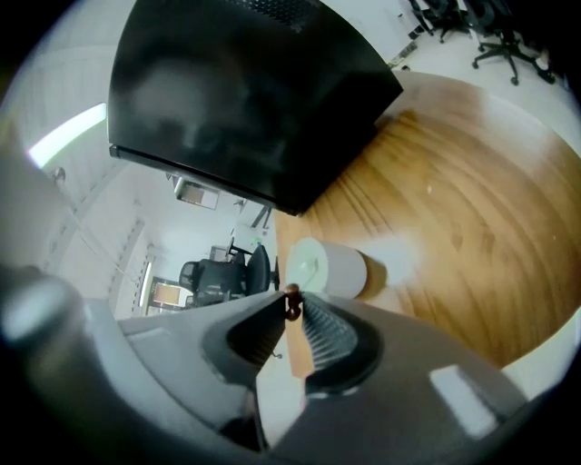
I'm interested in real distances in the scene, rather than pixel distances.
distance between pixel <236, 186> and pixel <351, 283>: 27.3 cm
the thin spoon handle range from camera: no thin spoon handle in view
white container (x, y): <329, 268>
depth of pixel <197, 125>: 16.1 cm
